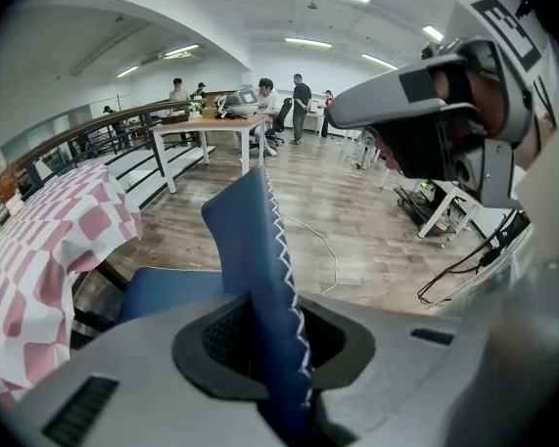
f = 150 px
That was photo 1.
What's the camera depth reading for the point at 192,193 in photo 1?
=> 1.47 m
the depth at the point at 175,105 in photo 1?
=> 1.42 m
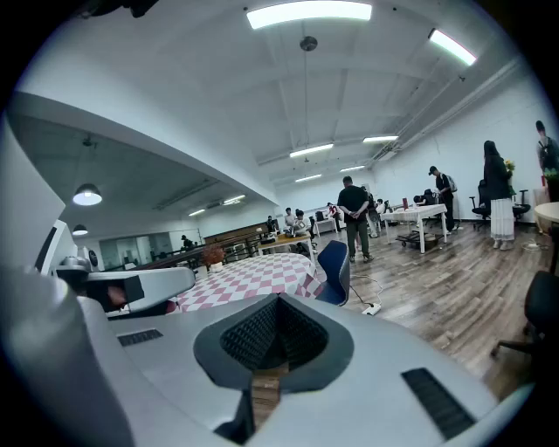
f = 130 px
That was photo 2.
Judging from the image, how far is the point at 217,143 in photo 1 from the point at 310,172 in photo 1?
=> 2.32 m
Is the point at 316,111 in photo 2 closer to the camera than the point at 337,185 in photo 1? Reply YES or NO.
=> NO
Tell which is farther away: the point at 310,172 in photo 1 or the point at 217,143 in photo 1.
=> the point at 217,143 in photo 1
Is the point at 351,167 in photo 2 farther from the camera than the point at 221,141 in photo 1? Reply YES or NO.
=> YES
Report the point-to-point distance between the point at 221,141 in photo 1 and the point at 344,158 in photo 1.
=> 2.89 m
